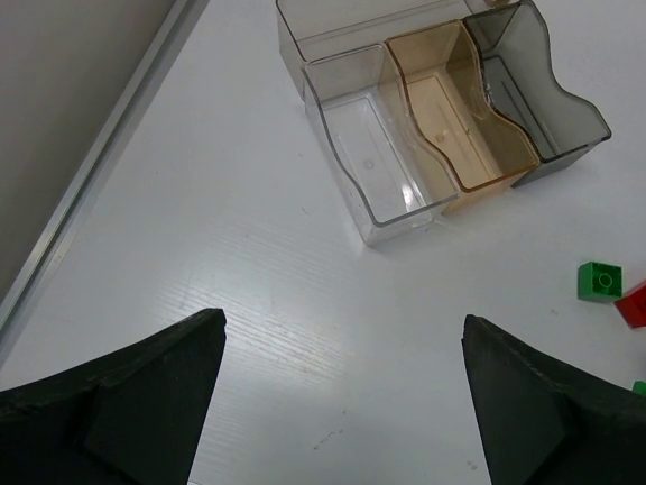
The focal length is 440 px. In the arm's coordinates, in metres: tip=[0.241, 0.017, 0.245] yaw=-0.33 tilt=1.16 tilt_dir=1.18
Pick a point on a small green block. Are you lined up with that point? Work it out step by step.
Small green block: pixel (599, 280)
Where the gripper would land, going straight down: (312, 368)
Gap right in the picture ≈ 0.260 m
Gap up in the picture ≈ 0.083 m
Picture right, in the arm's axes = (cos(yaw), sin(yaw)) = (cos(-0.33), sin(-0.33)) = (0.946, -0.324)
Picture up, in the arm's axes = (-sin(yaw), cos(yaw)) = (0.324, 0.946)
Move = gap right * picture right + gap up * picture up = 0.260 * (0.946, -0.324) + 0.083 * (0.324, 0.946) = (0.273, -0.006) m
Target = tip + move = (0.241, 0.017) + (0.273, -0.006) = (0.514, 0.011) m
Distance to move = sqrt(0.273^2 + (-0.006)^2) = 0.273 m
Lined up (within 0.02 m)? 0.273 >= 0.02, so no
